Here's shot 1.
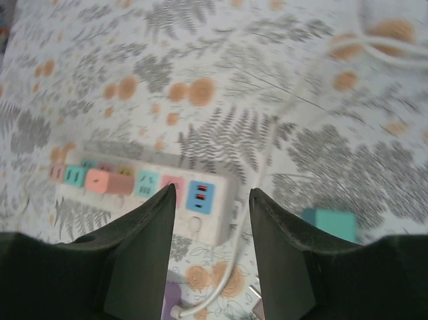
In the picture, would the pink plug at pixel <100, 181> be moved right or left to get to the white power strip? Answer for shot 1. right
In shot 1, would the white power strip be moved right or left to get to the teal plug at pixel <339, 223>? right
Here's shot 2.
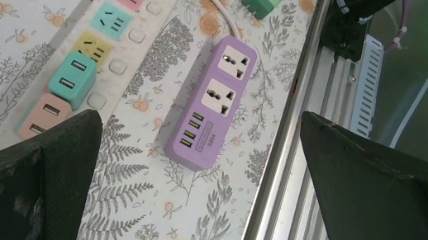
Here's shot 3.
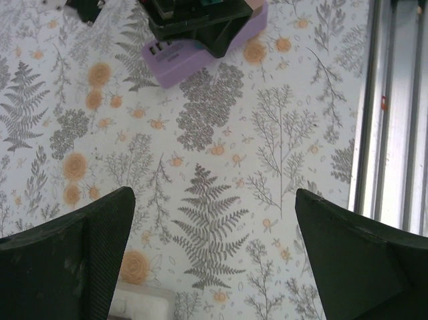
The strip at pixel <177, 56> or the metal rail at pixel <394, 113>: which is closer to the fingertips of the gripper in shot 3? strip
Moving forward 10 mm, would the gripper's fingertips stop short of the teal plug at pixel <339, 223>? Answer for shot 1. Yes.
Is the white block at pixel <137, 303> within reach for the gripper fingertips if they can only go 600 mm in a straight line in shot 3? Yes.
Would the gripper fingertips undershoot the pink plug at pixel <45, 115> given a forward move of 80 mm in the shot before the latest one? No.
